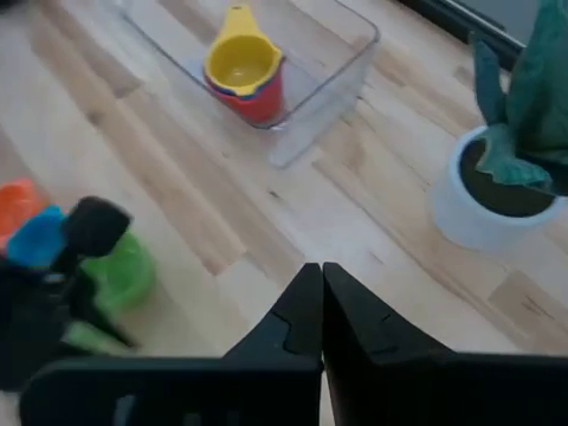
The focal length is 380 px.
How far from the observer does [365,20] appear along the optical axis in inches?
19.59

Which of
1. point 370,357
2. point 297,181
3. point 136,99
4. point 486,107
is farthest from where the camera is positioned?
point 136,99

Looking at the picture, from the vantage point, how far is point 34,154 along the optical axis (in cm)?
46.0

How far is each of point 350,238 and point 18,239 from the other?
0.327 m

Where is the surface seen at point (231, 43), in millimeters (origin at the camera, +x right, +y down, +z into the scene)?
(-57, -185, 417)

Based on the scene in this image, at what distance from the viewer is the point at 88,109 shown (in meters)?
0.479

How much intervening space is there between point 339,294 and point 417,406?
38 millimetres

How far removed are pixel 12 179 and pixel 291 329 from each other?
1.652 feet

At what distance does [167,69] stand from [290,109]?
0.577 feet

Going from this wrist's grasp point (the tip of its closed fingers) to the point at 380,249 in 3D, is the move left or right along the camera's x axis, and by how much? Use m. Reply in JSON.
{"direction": "right", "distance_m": 0.086}

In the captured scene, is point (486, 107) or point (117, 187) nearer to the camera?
point (486, 107)

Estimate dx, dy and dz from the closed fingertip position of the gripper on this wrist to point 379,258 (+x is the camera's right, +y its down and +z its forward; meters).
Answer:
(0.084, 0.026, 0.267)

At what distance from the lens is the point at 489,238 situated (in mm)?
335

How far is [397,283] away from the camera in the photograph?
365mm

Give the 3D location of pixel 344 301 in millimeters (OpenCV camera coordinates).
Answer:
(13, 18, 79)

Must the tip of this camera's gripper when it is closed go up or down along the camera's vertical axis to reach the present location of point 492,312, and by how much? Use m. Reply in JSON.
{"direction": "down", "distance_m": 0.072}

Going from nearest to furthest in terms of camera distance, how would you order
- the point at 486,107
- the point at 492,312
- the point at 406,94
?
the point at 486,107 → the point at 492,312 → the point at 406,94

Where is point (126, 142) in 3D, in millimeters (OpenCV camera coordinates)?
(-188, -84, 455)

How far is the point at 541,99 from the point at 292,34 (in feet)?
1.092

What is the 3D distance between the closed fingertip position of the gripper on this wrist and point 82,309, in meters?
0.231

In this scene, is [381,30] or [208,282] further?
[381,30]

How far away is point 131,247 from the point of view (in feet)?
1.225

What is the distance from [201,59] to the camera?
49.4 centimetres

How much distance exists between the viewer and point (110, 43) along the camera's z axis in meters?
0.520

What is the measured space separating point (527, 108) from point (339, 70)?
0.250 m

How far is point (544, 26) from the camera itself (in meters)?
0.228

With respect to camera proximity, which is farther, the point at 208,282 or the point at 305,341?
the point at 208,282
